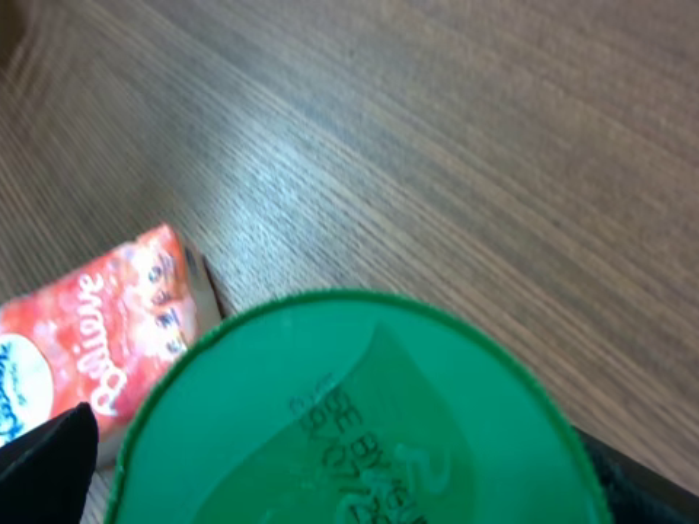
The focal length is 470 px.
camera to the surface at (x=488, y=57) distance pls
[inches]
The camera is separated from the surface at (x=488, y=57) by 7.4 inches.
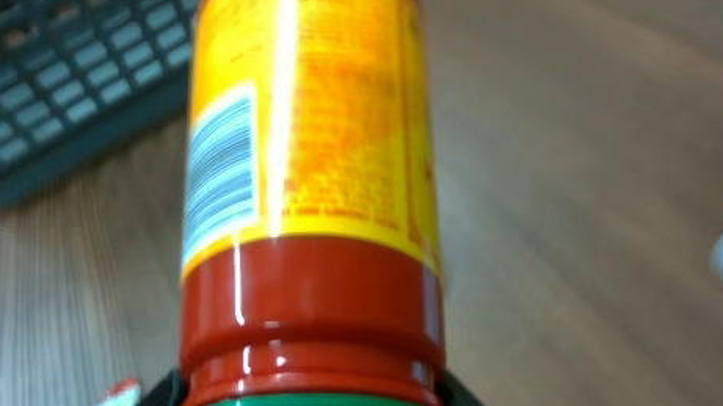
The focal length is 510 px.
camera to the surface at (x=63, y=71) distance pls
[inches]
The camera is separated from the surface at (x=63, y=71) by 16.7 inches.
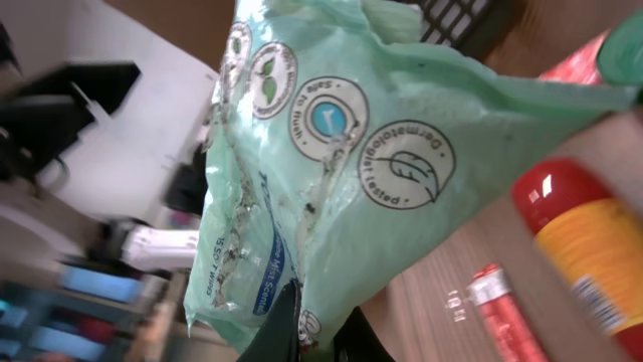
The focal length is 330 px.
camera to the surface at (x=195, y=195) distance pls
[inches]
The camera is separated from the surface at (x=195, y=195) by 92.0 inches.
